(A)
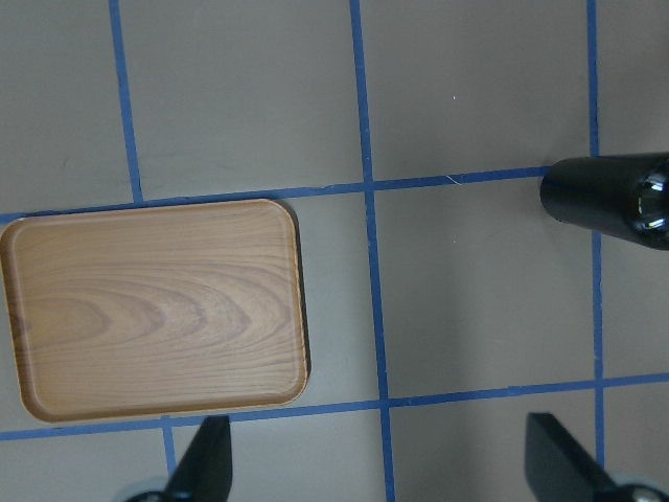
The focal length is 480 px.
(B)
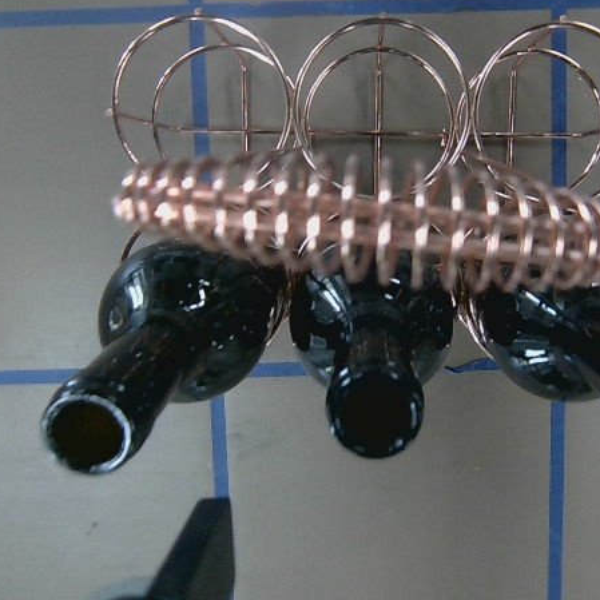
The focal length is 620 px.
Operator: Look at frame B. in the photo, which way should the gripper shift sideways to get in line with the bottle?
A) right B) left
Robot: B) left
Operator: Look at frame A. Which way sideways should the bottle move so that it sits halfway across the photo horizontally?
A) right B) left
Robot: B) left
